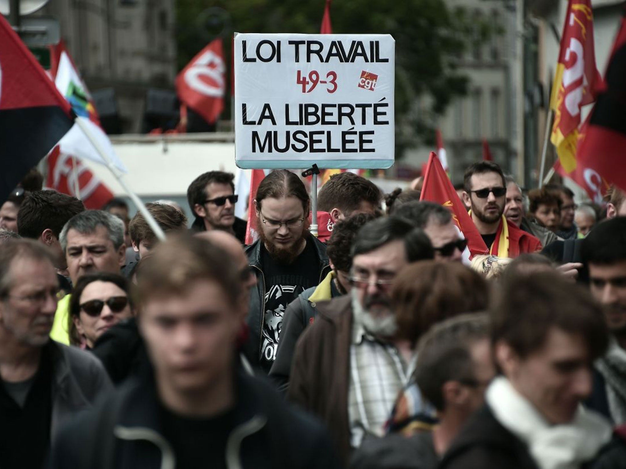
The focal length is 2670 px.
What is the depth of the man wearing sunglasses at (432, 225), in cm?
1072.7
